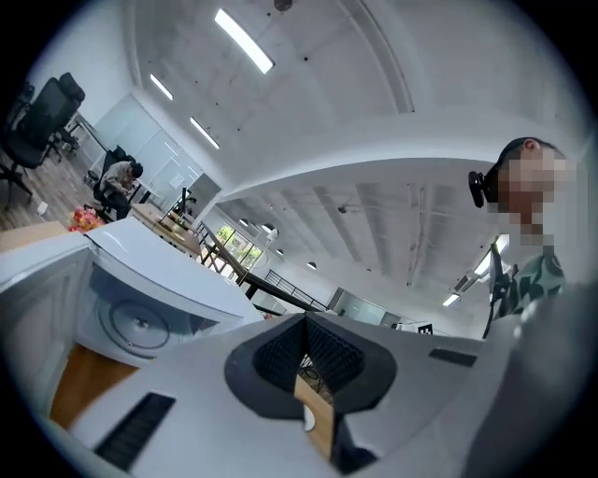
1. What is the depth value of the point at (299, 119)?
Maybe 2.28 m.
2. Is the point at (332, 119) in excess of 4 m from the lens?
Nope.
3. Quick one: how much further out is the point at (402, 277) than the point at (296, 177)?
That's about 2.74 m.
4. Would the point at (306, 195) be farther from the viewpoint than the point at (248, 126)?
Yep.
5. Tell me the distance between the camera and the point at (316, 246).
Its depth is about 6.72 m.
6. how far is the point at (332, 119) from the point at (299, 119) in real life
About 0.72 m, straight-line.
